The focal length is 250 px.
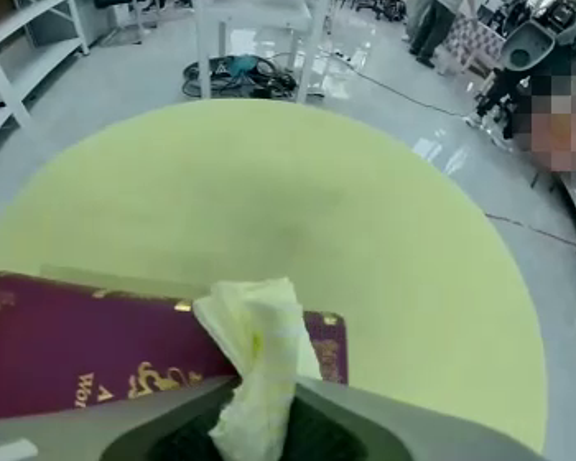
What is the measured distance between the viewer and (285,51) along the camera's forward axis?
6.304 ft

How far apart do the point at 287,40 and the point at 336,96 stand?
1.021 m

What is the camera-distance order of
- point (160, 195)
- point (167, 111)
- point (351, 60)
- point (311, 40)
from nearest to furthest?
point (160, 195), point (167, 111), point (311, 40), point (351, 60)

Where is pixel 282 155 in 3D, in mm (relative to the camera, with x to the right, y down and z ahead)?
(-5, -74, 242)

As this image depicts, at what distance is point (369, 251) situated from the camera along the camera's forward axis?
8.34 inches

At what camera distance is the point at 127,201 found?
0.623ft

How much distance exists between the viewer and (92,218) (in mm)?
177

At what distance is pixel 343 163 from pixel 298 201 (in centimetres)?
7.2

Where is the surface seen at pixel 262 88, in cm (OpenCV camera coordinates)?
(-13.6, -83.2, 135.1)

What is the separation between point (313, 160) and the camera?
0.808 ft

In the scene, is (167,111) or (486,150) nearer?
(167,111)

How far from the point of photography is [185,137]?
23.1 cm

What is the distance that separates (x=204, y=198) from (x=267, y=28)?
112.05 inches

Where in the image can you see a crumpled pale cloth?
(254, 330)

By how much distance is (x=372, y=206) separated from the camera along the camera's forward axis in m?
0.235

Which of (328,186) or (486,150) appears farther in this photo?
(486,150)

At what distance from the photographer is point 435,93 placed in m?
2.093

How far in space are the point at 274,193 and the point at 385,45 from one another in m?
3.380
